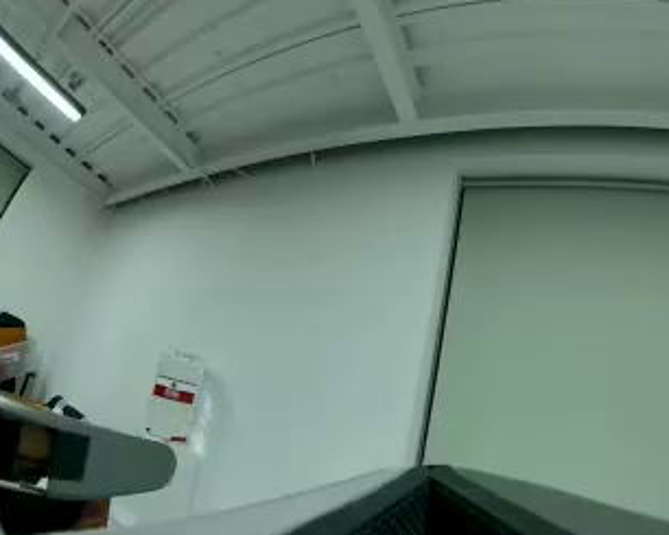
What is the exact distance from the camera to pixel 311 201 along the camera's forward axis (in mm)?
2011

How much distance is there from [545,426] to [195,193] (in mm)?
2986

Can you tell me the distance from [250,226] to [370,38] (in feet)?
4.28

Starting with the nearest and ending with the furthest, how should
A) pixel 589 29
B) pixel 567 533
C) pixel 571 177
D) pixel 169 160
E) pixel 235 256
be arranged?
pixel 567 533, pixel 589 29, pixel 571 177, pixel 235 256, pixel 169 160

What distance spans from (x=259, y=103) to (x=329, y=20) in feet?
2.56

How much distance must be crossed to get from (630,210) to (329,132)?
67.75 inches

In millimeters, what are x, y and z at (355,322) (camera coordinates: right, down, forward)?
(86, 239, 1444)

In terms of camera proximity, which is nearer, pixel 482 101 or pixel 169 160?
pixel 482 101

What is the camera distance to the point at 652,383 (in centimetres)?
81.8

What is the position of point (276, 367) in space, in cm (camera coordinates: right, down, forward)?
(-28.1, 46.1, 153.3)

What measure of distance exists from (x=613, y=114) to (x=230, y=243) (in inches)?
89.47

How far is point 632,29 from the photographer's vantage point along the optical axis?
0.90m

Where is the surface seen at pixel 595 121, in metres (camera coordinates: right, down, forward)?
(1.174, -0.749, 1.192)

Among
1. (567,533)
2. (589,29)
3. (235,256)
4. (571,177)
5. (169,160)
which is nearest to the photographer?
(567,533)

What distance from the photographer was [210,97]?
2208mm

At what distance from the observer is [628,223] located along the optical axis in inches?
45.72

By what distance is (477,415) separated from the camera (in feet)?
3.68

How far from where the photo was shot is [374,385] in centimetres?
124.9

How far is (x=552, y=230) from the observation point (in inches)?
53.05

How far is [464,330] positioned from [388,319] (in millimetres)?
341

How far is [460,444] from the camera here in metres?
1.10

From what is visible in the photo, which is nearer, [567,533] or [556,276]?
[567,533]

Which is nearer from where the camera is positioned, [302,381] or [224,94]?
[302,381]
